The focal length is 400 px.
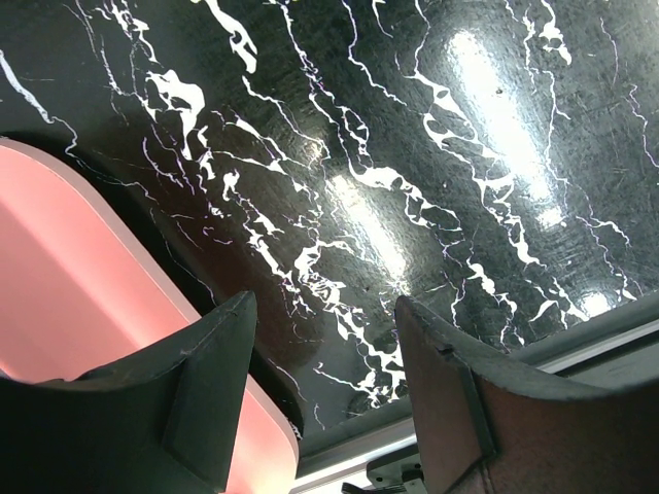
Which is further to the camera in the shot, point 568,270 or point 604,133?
point 568,270

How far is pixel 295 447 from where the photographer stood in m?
0.345

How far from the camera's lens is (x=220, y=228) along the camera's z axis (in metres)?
0.296

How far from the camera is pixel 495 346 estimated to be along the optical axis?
1.031 feet

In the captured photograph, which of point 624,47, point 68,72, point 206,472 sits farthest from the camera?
point 68,72

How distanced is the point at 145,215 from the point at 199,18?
14.1 centimetres

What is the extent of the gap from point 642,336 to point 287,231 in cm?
28.0

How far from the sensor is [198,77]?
25.4 centimetres

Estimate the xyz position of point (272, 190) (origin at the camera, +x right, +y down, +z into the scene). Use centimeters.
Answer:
(-4.1, -4.2, 28.0)

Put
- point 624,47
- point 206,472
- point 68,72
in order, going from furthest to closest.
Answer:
1. point 68,72
2. point 624,47
3. point 206,472

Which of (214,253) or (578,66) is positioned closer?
(578,66)

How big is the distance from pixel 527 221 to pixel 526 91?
84mm

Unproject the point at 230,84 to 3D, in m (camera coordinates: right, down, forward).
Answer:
(-0.064, -0.106, 0.254)

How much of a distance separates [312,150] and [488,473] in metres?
0.227

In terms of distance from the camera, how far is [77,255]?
28.4 cm

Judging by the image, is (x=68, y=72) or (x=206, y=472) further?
(x=68, y=72)

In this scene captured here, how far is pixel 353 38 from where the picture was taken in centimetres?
23.7

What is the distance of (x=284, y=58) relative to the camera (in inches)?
9.65

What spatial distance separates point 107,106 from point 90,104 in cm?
1.3

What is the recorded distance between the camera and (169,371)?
7.6cm

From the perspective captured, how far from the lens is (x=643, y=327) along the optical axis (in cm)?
29.9

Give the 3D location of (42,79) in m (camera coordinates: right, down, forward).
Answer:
(-0.192, -0.114, 0.264)
